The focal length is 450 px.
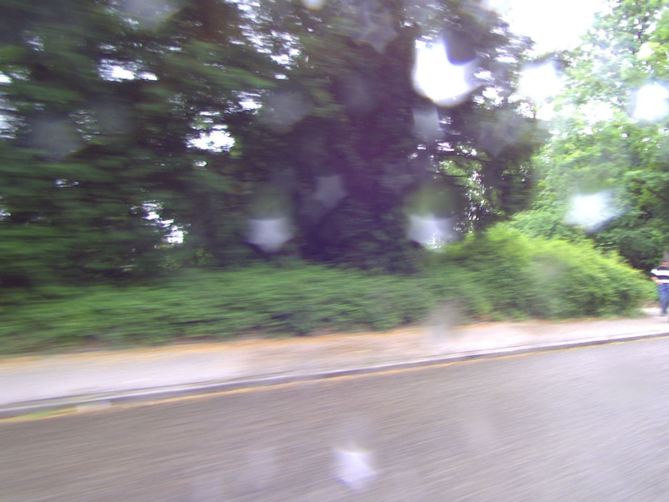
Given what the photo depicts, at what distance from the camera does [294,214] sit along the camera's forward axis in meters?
10.9

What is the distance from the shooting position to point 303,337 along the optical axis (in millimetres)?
7980

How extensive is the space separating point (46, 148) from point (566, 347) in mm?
9398

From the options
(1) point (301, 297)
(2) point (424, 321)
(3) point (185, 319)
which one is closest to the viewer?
(3) point (185, 319)

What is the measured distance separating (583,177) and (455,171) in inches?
611

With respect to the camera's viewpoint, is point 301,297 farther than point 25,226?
Yes

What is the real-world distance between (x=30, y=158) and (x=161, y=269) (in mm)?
2884

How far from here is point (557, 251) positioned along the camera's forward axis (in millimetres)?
11736

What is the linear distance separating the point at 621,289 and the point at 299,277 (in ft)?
32.0

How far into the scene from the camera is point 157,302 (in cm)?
734

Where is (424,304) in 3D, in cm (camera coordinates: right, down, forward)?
(196, 112, 964)

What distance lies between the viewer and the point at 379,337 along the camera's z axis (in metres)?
8.08

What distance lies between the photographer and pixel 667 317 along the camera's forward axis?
37.0 ft

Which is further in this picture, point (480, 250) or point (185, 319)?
point (480, 250)

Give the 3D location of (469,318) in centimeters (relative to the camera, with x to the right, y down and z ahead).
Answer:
(311, 149, 1013)

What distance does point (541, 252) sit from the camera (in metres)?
12.2

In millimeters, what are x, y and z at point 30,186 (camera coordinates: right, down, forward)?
(-4022, -823, 6263)

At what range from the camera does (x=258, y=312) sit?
26.3 feet

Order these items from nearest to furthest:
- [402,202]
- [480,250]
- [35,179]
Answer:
[35,179], [402,202], [480,250]

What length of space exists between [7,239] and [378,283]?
6158mm

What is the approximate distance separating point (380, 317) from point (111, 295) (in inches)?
189

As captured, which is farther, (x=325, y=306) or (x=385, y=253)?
(x=385, y=253)

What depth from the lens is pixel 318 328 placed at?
27.6ft
